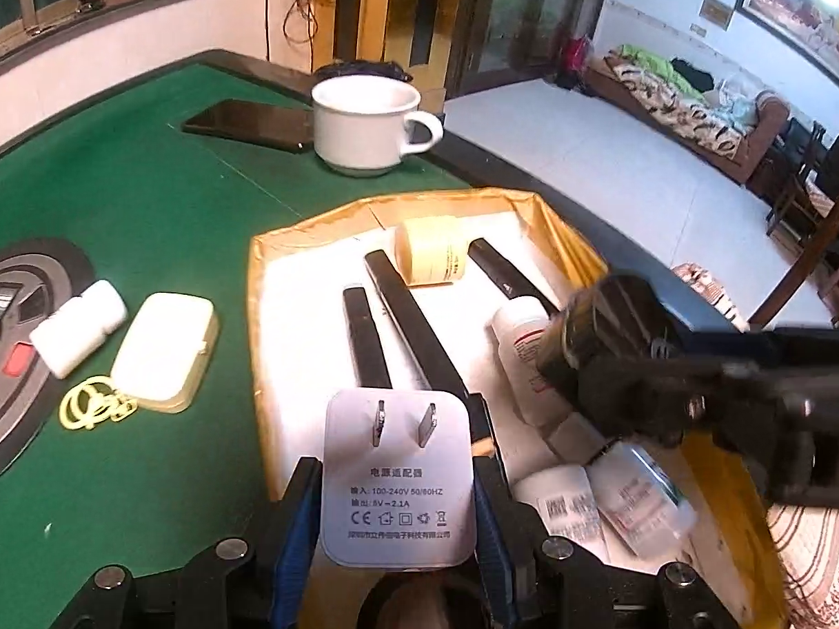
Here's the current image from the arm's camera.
Input: Point to the white power adapter. It may not be in the frame, in which case answer 'NOT_FOUND'.
Output: 396,480
Input: Does the photo show a white mug? (yes/no)
Output: Yes
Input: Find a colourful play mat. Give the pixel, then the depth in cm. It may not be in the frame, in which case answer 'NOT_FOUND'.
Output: NOT_FOUND
Input: Is there a yellow-rimmed tray in view? (yes/no)
Output: Yes
